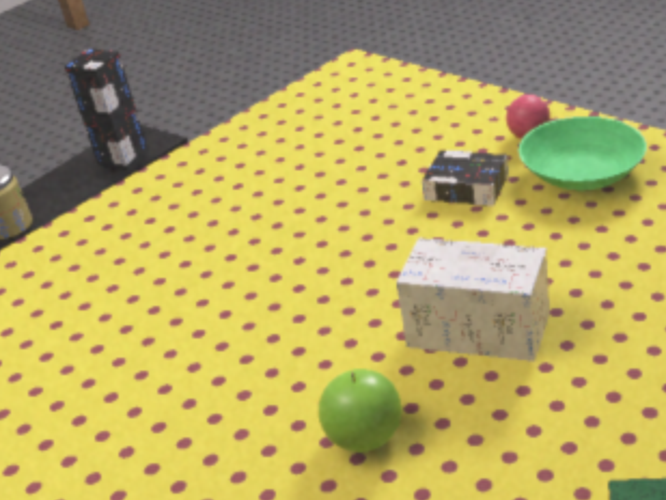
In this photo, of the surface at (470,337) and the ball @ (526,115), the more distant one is the ball @ (526,115).
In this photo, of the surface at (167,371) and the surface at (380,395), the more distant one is the surface at (167,371).
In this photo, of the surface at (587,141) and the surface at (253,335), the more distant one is the surface at (587,141).
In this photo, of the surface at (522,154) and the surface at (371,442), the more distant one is the surface at (522,154).
